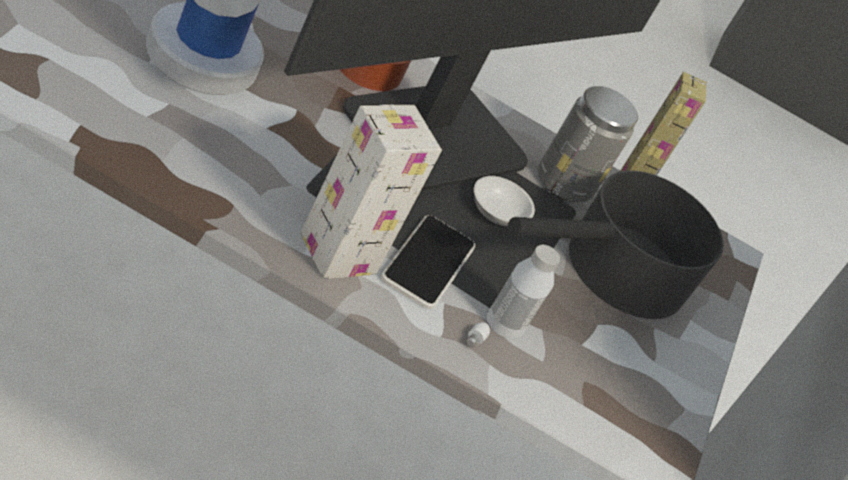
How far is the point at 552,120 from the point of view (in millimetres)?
3239

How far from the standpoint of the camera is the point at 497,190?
6.317 ft

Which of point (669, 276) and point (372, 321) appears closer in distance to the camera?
point (372, 321)

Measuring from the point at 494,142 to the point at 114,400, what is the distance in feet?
2.330

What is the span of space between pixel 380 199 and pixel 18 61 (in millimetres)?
472

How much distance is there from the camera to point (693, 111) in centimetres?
191.8

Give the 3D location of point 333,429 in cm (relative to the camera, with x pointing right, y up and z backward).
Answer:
(-14.2, -29.7, -237.9)

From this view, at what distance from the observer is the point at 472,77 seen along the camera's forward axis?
6.327 feet

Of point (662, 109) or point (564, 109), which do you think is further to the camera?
point (564, 109)

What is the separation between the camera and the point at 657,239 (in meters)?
1.983

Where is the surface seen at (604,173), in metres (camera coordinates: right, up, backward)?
(0.233, 0.086, -1.960)

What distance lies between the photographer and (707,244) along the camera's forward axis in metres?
1.918

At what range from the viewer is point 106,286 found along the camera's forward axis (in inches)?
94.76

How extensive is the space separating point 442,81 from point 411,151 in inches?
12.88

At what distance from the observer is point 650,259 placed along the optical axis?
1.808 meters

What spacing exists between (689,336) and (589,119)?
298mm

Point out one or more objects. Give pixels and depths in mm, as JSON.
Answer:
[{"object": "phone", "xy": [428, 262], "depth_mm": 1777}, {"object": "box", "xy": [369, 190], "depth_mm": 1615}]

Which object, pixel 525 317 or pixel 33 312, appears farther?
pixel 33 312
